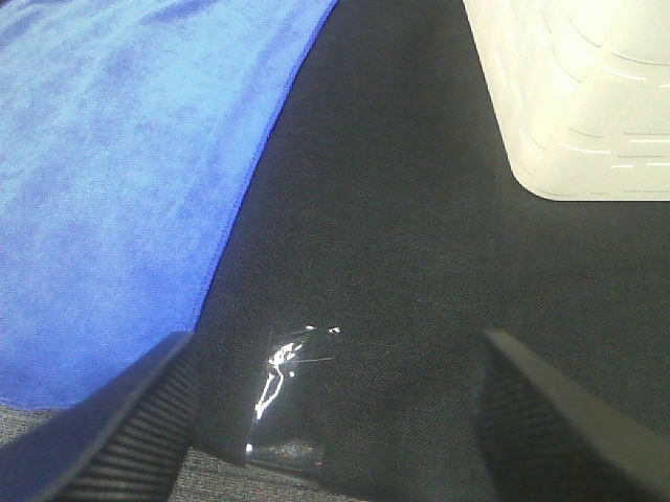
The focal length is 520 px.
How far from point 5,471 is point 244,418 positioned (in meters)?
0.267

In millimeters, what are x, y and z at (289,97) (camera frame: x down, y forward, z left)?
(-121, 471, 41)

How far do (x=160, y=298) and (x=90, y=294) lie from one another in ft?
0.155

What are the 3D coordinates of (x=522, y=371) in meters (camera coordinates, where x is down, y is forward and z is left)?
(0.026, 0.097, -0.034)

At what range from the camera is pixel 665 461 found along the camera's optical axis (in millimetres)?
73

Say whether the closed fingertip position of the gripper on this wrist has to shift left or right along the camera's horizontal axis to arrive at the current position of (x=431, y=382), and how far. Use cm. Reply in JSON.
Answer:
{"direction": "right", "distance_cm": 6.2}

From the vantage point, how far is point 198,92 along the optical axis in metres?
0.469

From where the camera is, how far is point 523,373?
0.096 m

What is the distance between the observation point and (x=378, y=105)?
47.0 cm

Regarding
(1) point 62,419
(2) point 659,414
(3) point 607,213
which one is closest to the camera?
(1) point 62,419

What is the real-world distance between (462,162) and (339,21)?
0.208m

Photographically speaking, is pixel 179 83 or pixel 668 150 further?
pixel 179 83

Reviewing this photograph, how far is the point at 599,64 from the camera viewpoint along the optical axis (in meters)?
0.304

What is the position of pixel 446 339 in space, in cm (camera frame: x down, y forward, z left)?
(7.2, 35.3, -7.5)

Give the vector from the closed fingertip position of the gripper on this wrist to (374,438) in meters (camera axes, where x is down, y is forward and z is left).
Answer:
(0.093, 0.197, -0.023)

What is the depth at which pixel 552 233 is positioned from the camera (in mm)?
403

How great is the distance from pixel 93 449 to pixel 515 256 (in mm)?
360

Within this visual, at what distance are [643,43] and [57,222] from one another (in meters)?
0.396

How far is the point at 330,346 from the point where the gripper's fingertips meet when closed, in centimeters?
23.0

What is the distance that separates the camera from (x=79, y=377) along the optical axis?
328 mm

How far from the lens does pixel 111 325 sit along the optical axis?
0.347m

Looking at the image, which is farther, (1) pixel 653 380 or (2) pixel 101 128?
(2) pixel 101 128

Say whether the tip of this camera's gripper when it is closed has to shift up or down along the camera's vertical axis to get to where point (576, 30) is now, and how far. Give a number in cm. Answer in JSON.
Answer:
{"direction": "up", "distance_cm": 14.9}

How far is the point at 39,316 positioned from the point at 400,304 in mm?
241

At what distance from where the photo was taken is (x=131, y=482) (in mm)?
84

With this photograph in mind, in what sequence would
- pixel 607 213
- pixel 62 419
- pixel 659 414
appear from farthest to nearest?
pixel 607 213, pixel 659 414, pixel 62 419

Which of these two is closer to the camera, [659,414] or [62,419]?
[62,419]
